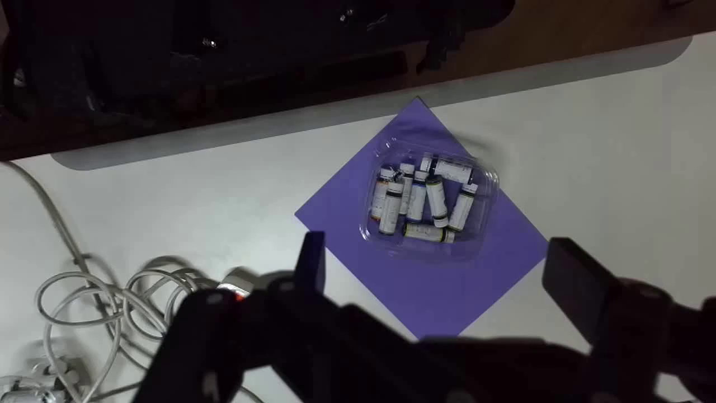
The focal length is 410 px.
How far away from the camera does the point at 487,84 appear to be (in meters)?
0.62

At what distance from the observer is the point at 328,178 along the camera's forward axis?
63.0 cm

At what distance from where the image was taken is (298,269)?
0.421ft

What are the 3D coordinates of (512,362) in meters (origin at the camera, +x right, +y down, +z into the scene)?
(0.033, 0.035, 0.089)

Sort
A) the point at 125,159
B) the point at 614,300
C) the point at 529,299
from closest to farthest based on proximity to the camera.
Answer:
1. the point at 614,300
2. the point at 125,159
3. the point at 529,299

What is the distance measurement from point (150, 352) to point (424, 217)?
0.49 metres

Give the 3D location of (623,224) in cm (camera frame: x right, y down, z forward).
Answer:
(42.2, 3.4, 65.7)

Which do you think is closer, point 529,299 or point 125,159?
point 125,159

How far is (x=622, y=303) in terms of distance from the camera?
0.11 m

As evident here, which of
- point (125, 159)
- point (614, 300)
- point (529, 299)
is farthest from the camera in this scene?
point (529, 299)

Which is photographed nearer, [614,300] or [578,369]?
[578,369]

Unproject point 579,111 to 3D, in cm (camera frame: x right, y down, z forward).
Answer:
(33.4, -14.1, 62.6)

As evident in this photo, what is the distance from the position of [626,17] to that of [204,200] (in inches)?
61.82

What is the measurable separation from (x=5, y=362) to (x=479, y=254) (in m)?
0.78

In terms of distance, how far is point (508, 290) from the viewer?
666mm

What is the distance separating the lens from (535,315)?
0.68 m

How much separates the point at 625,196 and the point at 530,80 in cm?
24.0

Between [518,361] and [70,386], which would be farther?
[70,386]

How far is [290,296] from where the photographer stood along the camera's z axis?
0.361ft

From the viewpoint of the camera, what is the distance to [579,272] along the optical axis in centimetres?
13.6

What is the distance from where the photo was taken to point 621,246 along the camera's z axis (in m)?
0.66

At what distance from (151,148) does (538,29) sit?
1.36 m

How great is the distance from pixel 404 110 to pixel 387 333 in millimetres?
557
